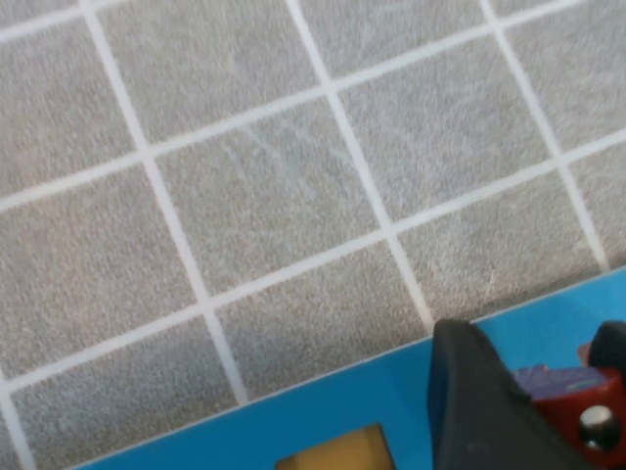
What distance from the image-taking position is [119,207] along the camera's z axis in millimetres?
141

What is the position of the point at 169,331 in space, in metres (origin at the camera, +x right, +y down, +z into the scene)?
(-0.034, 0.021, 0.138)

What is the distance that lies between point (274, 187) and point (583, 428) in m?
0.085

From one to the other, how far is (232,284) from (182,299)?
0.039ft

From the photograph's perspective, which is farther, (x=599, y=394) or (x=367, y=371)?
(x=367, y=371)

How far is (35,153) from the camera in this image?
0.141m

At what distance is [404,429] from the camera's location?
13.5cm

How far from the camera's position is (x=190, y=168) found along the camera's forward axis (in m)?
0.144

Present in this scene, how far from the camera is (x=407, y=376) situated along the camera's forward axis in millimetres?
137

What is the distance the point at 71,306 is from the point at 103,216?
0.072ft

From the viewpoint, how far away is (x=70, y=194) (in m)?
0.140

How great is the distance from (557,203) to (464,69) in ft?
0.137

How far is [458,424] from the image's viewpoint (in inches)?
2.90

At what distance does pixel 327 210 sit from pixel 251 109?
0.102 feet

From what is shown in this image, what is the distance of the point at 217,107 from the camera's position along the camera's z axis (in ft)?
0.482

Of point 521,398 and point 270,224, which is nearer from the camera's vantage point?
point 521,398

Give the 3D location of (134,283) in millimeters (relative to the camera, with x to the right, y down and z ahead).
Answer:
(-42, 10, 139)

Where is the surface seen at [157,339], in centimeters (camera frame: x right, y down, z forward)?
(-3.6, 2.3, 13.8)

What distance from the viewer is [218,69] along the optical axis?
0.148 m

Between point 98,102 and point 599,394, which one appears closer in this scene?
point 599,394
